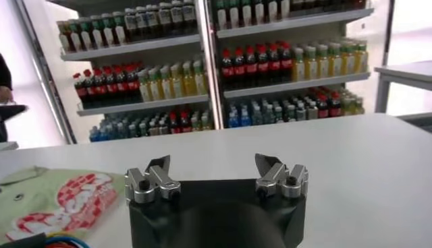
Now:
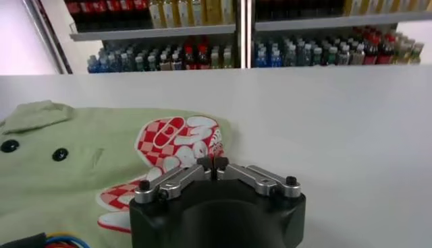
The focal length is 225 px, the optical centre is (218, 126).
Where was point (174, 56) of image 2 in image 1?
[161, 122]
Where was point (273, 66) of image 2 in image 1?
[244, 125]
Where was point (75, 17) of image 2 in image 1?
[82, 98]
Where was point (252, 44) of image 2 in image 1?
[222, 109]
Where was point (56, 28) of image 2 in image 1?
[66, 107]
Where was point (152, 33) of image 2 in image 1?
[143, 105]
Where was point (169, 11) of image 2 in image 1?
[155, 88]
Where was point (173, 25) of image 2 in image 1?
[159, 99]
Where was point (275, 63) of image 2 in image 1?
[244, 121]
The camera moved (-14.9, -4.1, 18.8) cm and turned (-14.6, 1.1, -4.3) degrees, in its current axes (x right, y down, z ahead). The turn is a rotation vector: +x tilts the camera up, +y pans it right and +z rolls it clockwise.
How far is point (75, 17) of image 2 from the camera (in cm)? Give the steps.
Match in image 1: (82, 98)
Lens distortion: small
Corrected for the turn = (82, 98) rotated by (14.6, -1.1, 4.3) degrees = (70, 24)
Disparity in y = 24 - 17 = 7 px, too small to triangulate
Estimated depth ≈ 118.5 cm
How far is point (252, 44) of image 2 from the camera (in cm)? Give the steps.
Match in image 1: (222, 109)
Lens distortion: small
Corrected for the turn = (222, 109) rotated by (14.6, -1.1, 4.3) degrees = (221, 49)
Disparity in x = 221 - 252 = -31 px
Pixels from centre = 221 - 218 = 3 px
Depth = (focal length * move right - pixels from centre * move ahead) / disparity = (225 * (-14.9) - 3 * 18.8) / (-31) = (-3352.5 - 56.4) / (-31) = -3408.9 / (-31) = 110.0 cm
